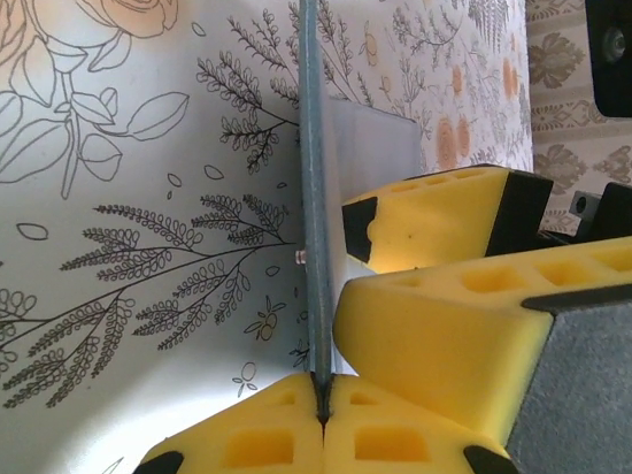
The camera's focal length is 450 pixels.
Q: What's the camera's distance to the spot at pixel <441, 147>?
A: 27.5 cm.
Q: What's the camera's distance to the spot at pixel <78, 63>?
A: 8.9 cm.
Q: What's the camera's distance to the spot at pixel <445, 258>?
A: 16.0 cm.
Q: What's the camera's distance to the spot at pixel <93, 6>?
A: 9.2 cm.
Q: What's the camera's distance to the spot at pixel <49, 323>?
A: 8.5 cm.
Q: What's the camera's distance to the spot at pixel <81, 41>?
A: 9.0 cm.
